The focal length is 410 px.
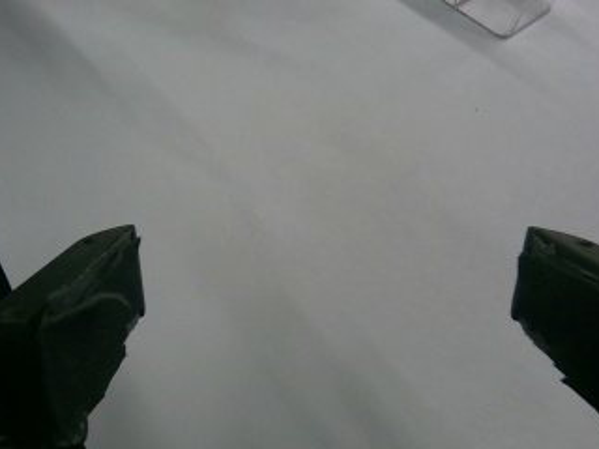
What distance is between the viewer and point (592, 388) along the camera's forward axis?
0.074m

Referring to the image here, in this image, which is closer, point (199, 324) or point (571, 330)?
point (571, 330)

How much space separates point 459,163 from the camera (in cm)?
22.3

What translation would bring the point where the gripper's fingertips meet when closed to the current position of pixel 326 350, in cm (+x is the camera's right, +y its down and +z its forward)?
(0.6, 4.7, 6.0)

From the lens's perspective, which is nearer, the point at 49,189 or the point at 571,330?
the point at 571,330

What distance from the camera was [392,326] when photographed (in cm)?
17.9

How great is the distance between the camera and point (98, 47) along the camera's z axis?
255 millimetres

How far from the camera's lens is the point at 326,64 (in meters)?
0.256

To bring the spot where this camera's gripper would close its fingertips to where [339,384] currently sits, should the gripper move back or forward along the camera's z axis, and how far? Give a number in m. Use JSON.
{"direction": "forward", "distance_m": 0.054}

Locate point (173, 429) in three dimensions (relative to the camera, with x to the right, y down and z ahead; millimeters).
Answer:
(-49, 80, 156)

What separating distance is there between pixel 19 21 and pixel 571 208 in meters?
0.354

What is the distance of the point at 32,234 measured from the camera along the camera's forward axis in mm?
192

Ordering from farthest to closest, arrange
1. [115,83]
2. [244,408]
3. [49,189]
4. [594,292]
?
[115,83], [49,189], [244,408], [594,292]

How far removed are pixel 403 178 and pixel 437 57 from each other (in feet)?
0.331

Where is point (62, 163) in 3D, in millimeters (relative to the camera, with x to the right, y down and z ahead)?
(-126, -32, 212)

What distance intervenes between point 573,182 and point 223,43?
220 mm

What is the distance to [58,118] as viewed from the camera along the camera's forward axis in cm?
22.6

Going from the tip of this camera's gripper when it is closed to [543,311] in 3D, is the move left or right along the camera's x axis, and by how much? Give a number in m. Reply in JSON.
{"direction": "right", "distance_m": 0.044}

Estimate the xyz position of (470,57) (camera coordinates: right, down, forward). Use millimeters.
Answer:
(110, -108, 264)

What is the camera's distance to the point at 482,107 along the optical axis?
9.57 inches

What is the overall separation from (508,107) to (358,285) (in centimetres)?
14.9

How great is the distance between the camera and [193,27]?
268 mm

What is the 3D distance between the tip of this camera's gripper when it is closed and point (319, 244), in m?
0.084

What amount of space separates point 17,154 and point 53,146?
0.019m

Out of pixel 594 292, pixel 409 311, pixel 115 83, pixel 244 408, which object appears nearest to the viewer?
pixel 594 292

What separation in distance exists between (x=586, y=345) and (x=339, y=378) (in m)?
0.108
